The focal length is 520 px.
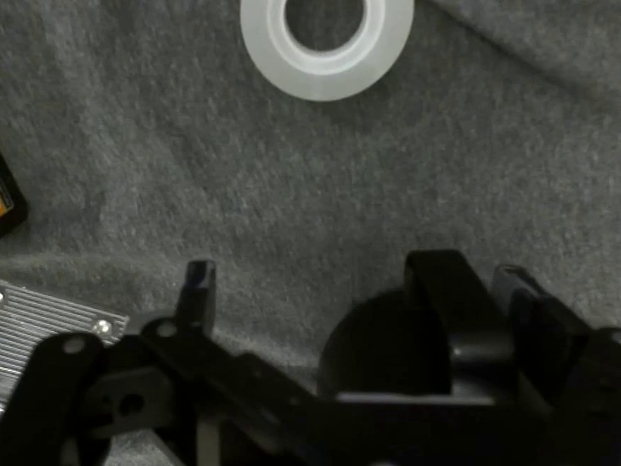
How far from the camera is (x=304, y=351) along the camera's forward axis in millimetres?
243

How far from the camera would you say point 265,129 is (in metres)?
0.202

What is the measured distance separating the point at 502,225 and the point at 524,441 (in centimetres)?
14.0

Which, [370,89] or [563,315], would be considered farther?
[370,89]

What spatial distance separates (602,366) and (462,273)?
6.7cm

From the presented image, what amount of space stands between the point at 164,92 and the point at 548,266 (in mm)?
172

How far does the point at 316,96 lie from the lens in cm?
18.1

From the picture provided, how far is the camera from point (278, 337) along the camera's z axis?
0.240 meters

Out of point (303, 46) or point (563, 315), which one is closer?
point (563, 315)

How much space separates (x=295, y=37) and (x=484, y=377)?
0.128m

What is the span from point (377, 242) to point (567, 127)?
0.271ft

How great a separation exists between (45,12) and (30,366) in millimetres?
146

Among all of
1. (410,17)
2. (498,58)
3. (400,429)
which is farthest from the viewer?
(498,58)

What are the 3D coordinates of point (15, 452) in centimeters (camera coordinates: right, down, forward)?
(-4.5, 3.4, 7.6)

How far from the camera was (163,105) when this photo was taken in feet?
0.649

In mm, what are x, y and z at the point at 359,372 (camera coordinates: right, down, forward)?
(18, 52, 195)

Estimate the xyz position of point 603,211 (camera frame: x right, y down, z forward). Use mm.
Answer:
(115, -9, 217)

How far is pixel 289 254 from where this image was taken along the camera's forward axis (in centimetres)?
22.3

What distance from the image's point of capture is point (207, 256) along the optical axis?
8.78 inches

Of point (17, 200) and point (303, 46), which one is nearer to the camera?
point (303, 46)

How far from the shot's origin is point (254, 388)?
0.089 metres

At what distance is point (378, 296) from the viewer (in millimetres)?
230

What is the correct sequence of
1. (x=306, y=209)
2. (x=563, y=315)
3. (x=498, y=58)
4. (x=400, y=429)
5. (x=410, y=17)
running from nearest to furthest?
(x=400, y=429), (x=563, y=315), (x=410, y=17), (x=498, y=58), (x=306, y=209)
